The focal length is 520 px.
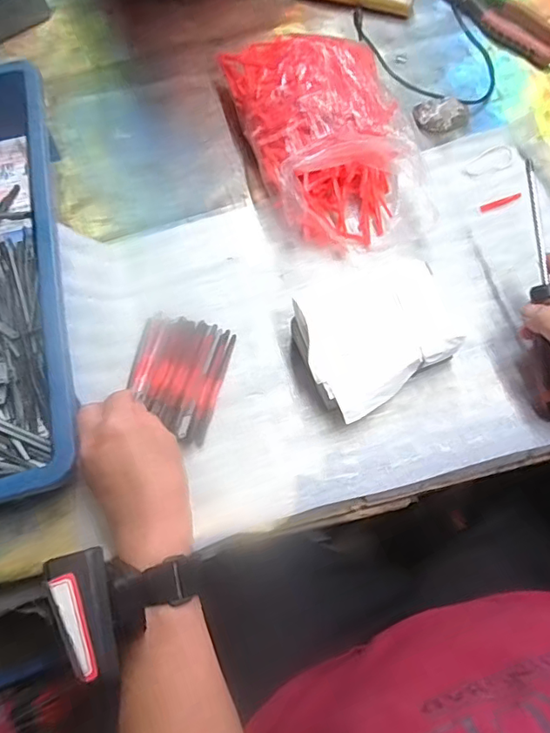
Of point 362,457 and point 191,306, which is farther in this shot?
point 191,306

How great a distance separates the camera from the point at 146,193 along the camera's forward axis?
1.783 feet

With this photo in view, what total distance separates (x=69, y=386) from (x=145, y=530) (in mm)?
127

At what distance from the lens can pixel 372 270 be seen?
1.613ft

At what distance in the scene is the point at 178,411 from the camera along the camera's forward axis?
1.387 ft

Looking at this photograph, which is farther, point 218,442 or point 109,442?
point 218,442

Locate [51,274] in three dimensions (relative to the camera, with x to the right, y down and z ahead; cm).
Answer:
(-18.2, -7.5, 42.0)

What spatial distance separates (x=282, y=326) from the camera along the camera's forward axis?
46.8 centimetres

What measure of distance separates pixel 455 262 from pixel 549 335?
142 mm

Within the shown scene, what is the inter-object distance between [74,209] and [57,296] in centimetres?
16.7

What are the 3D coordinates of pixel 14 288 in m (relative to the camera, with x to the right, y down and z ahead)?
(-0.226, -0.068, 0.447)

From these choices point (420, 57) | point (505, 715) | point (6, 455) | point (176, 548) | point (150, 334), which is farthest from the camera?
point (420, 57)

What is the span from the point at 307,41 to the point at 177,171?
184 millimetres

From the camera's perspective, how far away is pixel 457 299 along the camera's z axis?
0.477 metres

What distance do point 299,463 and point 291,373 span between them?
0.082m

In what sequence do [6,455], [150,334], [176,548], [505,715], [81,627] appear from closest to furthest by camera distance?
[505,715]
[81,627]
[176,548]
[6,455]
[150,334]

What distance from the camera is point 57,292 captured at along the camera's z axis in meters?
0.413

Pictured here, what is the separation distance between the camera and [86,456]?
13.25 inches

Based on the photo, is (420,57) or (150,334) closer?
(150,334)

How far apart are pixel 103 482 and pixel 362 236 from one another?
32.6cm

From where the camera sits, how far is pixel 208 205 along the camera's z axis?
53.5 centimetres

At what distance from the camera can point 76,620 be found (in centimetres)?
27.6

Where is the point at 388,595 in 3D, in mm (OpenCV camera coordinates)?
(119, 239, 540)
